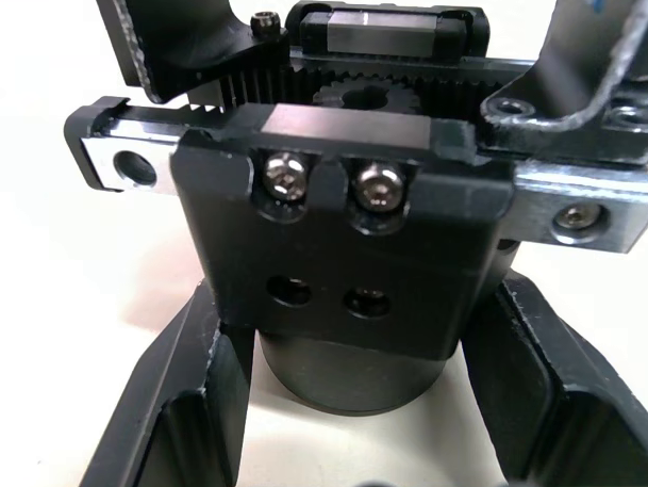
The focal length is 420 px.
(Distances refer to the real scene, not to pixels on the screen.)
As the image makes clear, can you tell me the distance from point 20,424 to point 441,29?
11.1cm

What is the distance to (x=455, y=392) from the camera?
9.3 cm

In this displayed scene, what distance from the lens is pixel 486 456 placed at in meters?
0.08

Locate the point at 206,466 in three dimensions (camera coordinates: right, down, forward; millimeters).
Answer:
(-18, 34, 64)

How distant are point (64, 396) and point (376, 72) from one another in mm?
92

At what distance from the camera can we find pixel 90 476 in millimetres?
51

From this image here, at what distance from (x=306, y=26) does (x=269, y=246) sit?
0.130 ft

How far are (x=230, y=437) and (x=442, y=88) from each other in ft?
0.21

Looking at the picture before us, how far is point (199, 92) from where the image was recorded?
0.07 m

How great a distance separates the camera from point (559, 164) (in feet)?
0.17

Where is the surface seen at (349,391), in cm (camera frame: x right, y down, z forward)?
(0.5, 2.7, 7.7)

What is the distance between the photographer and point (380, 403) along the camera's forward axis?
0.272 feet

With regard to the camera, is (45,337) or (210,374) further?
(45,337)

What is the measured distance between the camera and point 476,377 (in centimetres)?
7.7

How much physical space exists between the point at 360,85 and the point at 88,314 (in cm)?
8.7

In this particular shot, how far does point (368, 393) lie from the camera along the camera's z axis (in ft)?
0.26

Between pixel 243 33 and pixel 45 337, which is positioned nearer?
pixel 243 33

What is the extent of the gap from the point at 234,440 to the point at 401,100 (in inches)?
2.35

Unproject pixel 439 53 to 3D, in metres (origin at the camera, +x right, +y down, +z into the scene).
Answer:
(0.019, -0.031, 0.068)

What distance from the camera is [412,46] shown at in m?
0.07

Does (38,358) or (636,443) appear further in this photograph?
(38,358)
